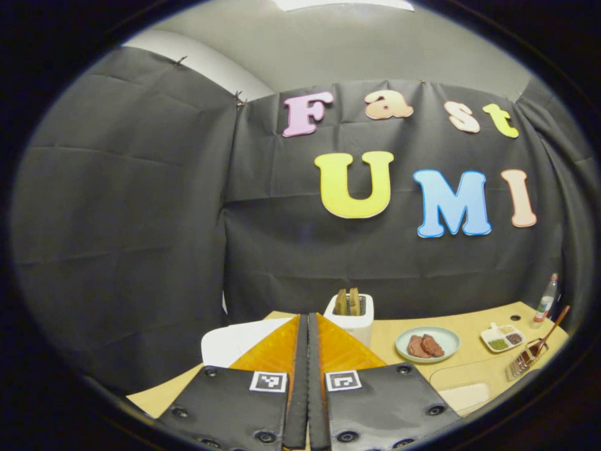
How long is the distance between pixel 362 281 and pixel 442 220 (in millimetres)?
459

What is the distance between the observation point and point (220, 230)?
1048mm

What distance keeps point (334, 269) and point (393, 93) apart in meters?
1.09

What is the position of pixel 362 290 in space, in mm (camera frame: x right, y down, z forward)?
(268, 317, 790)

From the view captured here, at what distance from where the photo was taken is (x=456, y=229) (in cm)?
64.7

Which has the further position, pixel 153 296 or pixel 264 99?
pixel 264 99

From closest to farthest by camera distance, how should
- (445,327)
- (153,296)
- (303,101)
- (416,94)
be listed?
(445,327) → (153,296) → (416,94) → (303,101)

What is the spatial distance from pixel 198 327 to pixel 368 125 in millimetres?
1441

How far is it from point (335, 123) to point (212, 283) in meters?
1.16

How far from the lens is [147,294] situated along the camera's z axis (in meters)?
0.61

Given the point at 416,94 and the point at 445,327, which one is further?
the point at 416,94

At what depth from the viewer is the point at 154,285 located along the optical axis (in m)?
0.65

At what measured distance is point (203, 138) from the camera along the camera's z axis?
3.053 ft

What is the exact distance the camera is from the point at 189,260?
0.84 metres

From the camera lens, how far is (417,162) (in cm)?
73.0

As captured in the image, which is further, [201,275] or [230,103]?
[230,103]

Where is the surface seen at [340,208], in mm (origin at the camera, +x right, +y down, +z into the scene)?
(169, -84, 837)

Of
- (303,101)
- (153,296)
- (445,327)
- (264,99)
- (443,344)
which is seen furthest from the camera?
(264,99)

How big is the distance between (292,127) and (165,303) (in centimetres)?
121.0

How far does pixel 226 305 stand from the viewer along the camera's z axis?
1.03 metres

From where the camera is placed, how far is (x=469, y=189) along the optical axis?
0.62m

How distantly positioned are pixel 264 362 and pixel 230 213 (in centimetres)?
106.1

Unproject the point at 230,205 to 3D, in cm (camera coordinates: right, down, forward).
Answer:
(-39.5, -13.0, 106.6)
